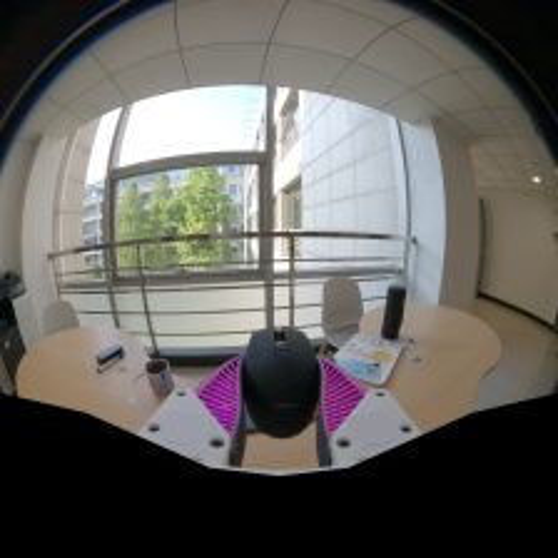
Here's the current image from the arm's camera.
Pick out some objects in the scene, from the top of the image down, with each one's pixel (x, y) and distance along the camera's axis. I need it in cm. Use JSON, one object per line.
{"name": "black cylindrical bottle", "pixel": [397, 295], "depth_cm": 74.8}
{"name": "white chair", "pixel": [342, 310], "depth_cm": 153.9}
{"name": "white illustrated book", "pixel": [367, 357], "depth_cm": 65.4}
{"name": "mug", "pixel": [158, 369], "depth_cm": 49.1}

